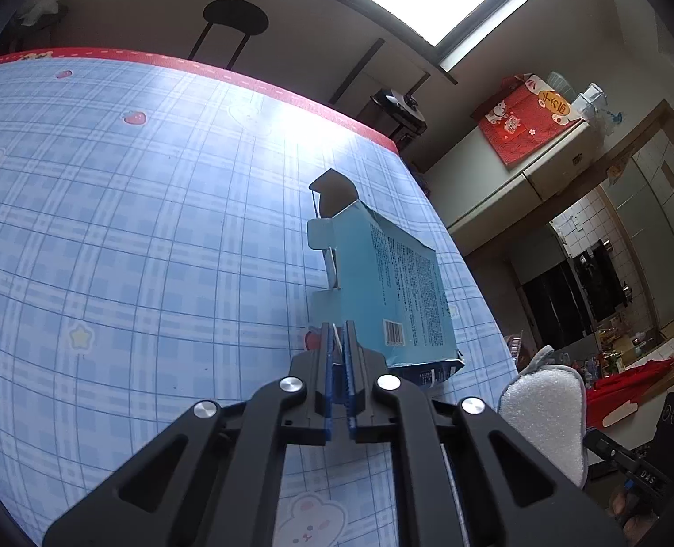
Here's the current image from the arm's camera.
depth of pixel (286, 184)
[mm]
Close to 236 millimeters.

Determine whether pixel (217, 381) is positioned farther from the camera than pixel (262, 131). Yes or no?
no

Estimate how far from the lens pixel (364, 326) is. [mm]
It's about 120 millimeters away.

